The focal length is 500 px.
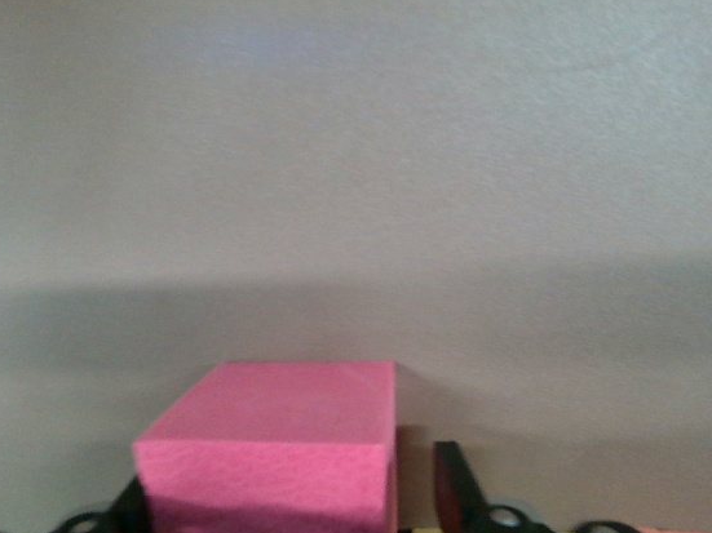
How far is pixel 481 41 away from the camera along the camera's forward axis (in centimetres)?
15.1

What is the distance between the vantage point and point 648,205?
15.3cm

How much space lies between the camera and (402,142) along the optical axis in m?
0.16

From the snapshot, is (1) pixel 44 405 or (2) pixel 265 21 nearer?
(2) pixel 265 21

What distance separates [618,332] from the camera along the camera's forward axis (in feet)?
0.52

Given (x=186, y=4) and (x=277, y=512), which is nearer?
(x=277, y=512)

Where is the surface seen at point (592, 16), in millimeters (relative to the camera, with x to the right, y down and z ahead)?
(69, -73, 147)

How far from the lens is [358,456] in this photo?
113 mm

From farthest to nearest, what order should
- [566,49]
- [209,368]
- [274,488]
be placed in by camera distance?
[209,368]
[566,49]
[274,488]

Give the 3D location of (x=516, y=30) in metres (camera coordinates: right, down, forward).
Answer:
(0.047, -0.070, 0.150)

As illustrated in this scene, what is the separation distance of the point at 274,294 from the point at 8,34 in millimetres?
126

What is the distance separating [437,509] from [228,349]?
0.09m

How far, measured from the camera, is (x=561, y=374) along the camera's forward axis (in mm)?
162

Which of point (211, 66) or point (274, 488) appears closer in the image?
point (274, 488)

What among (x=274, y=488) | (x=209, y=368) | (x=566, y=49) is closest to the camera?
(x=274, y=488)

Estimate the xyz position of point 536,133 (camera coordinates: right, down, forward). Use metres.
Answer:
(0.055, -0.040, 0.153)

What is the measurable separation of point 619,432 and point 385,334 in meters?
0.08

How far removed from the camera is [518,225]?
0.16 m

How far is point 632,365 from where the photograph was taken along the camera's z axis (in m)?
0.16

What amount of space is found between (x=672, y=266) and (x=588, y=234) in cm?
2.7

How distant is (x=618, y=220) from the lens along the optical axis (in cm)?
15.4

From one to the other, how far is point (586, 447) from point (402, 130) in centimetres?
11.9

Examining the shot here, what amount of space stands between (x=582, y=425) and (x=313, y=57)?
0.15 m
